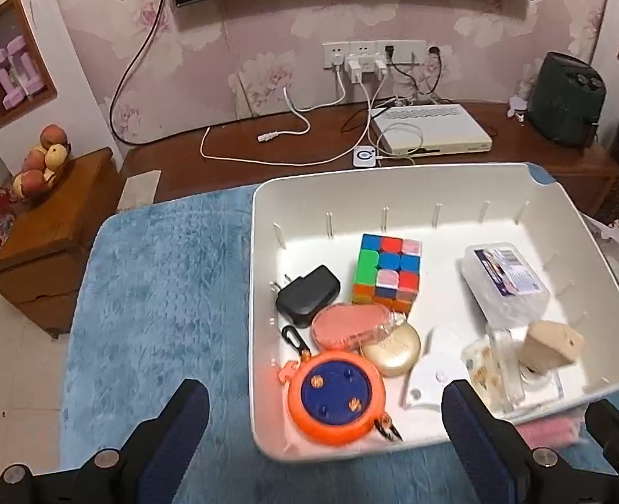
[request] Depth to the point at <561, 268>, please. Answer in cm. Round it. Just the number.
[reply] 31
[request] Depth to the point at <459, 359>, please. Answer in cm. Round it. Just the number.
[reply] 27
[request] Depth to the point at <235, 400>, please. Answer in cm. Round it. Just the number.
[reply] 29
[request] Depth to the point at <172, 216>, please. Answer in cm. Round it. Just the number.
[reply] 44
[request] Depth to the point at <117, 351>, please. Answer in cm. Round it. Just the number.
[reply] 33
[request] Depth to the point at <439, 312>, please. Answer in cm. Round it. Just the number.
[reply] 32
